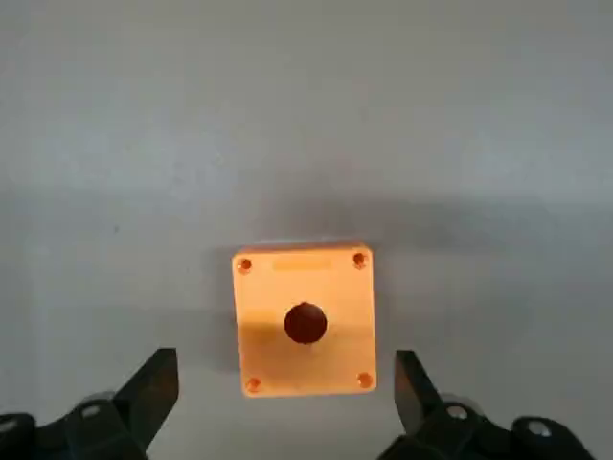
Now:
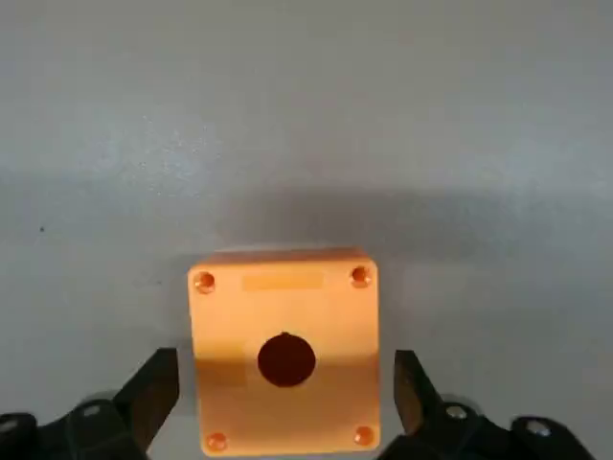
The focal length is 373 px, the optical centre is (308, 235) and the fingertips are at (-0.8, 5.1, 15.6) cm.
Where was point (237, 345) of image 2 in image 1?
[269, 312]
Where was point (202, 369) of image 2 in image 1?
[243, 331]
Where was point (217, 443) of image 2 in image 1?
[254, 386]
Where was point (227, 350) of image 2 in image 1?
[261, 316]
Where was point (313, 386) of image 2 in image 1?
[326, 342]
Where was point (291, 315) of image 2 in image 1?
[309, 288]
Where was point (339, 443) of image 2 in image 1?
[345, 386]
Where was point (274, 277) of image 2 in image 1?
[296, 261]
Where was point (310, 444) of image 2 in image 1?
[324, 387]
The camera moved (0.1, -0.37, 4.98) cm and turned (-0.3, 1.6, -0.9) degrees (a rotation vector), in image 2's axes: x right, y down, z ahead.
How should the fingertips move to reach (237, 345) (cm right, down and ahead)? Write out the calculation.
Same point in image 1: (269, 312)
Lens distortion: small
Without the rotation = (269, 312) rotated by (0.3, -1.6, 0.9) degrees = (257, 310)
Shift in y = 310 - 345 = -35 px
Pixels from centre = 310 - 235 = 75 px
Depth = (focal length * move down - pixels from centre * move ahead) / shift = (373 * (-0.37) - 75 * 4.98) / (-35) = (-138.01 - 373.5) / (-35) = -511.51 / (-35) = 14.6 cm
Right of the camera = (x - centre x) * depth / focal length = (237 - 308) * 14.6 / 373 = -2.8 cm
Down from the camera = (y - centre y) * depth / focal length = (345 - 235) * 14.6 / 373 = 4.3 cm
Offset = (right, down, depth) - fingertips = (-2.8, 4.3, 14.6) - (-0.8, 5.1, 15.6) = (-2.0, -0.8, -1.0) cm
Is that point where the fingertips would close? yes
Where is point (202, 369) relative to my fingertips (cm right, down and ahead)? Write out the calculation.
Same point in image 1: (243, 331)
Lens distortion: small
Without the rotation = (243, 331) rotated by (0.3, -1.6, 0.9) degrees = (231, 328)
Shift in y = 328 - 369 = -41 px
Pixels from centre = 328 - 235 = 93 px
Depth = (focal length * move down - pixels from centre * move ahead) / shift = (373 * (-0.37) - 93 * 4.98) / (-41) = (-138.01 - 463.14) / (-41) = -601.15 / (-41) = 14.7 cm
Right of the camera = (x - centre x) * depth / focal length = (202 - 308) * 14.7 / 373 = -4.2 cm
Down from the camera = (y - centre y) * depth / focal length = (369 - 235) * 14.7 / 373 = 5.3 cm
Offset = (right, down, depth) - fingertips = (-4.2, 5.3, 14.7) - (-0.8, 5.1, 15.6) = (-3.4, 0.2, -0.9) cm
Is that point where the fingertips would close? maybe
